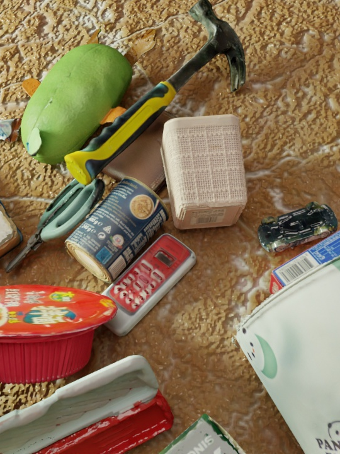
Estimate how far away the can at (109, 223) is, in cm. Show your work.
Edge pixels: (153, 191), (84, 267)
Real span across the view ≈ 12.4 cm
Apparent span = sqrt((153 - 84)^2 + (267 - 191)^2) = 103 px
Focal length ≈ 580 px
Depth = focal length * real span / apparent span = 580 * 12.4 / 103 = 69.8 cm
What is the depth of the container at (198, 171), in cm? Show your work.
Edge pixels: (203, 116), (203, 228)
Real span across the view ≈ 13.4 cm
Apparent span = 228 - 116 = 112 px
Depth = focal length * real span / apparent span = 580 * 13.4 / 112 = 69.4 cm
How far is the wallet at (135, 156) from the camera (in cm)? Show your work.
Edge pixels: (107, 176), (170, 117)
Real span across the view ≈ 11.5 cm
Apparent span = sqrt((170 - 107)^2 + (176 - 117)^2) = 86 px
Depth = focal length * real span / apparent span = 580 * 11.5 / 86 = 77.6 cm
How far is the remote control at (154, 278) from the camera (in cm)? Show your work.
Edge pixels: (185, 244), (105, 324)
Real span across the view ≈ 13.4 cm
Apparent span = sqrt((185 - 105)^2 + (324 - 244)^2) = 113 px
Depth = focal length * real span / apparent span = 580 * 13.4 / 113 = 68.8 cm
